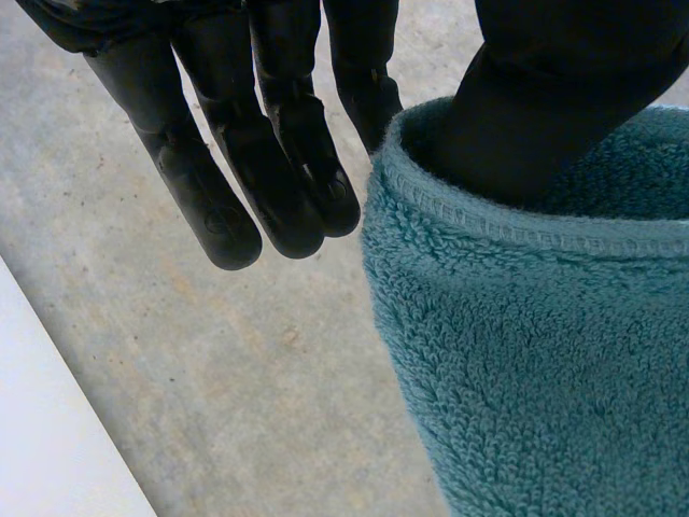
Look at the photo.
Pixel (247, 287) is at a depth of 71.1cm.
Pixel (96, 343) is at a depth of 69.1cm.
Pixel (54, 463) is at a depth of 53.6cm.
Pixel (154, 170) is at a depth of 74.9cm.
Pixel (48, 313) is at a depth of 69.9cm.
Pixel (378, 401) is at a depth of 67.5cm.
